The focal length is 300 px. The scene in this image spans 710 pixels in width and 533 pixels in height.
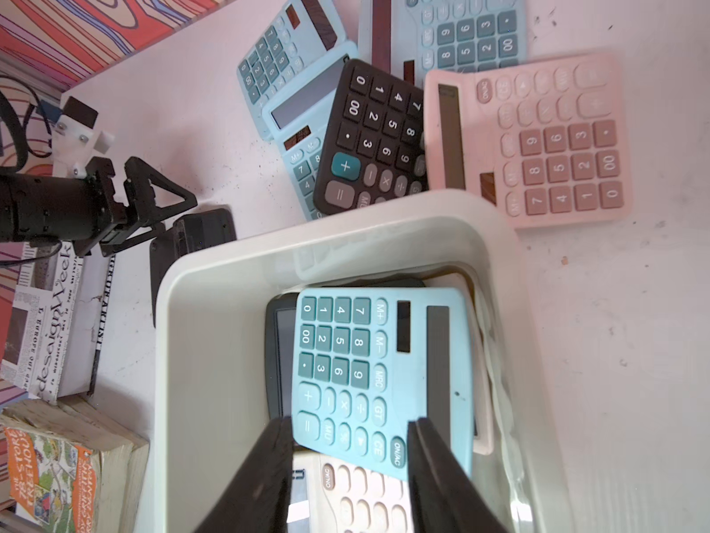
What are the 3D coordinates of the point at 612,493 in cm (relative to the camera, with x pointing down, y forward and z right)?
(15.0, 21.1, 18.2)

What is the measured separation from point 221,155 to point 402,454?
0.389m

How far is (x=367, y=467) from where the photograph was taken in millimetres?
187

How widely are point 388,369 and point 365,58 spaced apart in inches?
10.39

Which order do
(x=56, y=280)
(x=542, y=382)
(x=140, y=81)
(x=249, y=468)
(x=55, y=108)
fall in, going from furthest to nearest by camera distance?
1. (x=55, y=108)
2. (x=140, y=81)
3. (x=56, y=280)
4. (x=542, y=382)
5. (x=249, y=468)

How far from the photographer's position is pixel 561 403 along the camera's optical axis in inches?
8.99

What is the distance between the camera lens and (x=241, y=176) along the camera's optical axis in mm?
382

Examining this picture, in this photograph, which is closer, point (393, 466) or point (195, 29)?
point (393, 466)

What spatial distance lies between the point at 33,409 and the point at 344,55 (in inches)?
22.03

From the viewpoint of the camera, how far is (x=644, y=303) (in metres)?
0.216

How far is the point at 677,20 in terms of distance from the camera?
227 mm

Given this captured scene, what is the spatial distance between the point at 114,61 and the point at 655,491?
2.938ft

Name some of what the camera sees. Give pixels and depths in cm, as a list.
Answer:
- pink calculator [542,143]: 22.9 cm
- blue calculator [372,360]: 19.5 cm
- box walls [203,285]: 20.8 cm
- black calculator [372,139]: 23.9 cm

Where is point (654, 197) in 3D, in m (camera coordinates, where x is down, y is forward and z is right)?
(-0.048, 0.221, 0.223)

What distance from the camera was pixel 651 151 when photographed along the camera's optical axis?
0.225m

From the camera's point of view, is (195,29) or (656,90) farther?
(195,29)

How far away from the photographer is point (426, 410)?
0.177 m

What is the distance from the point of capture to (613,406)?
0.216 m
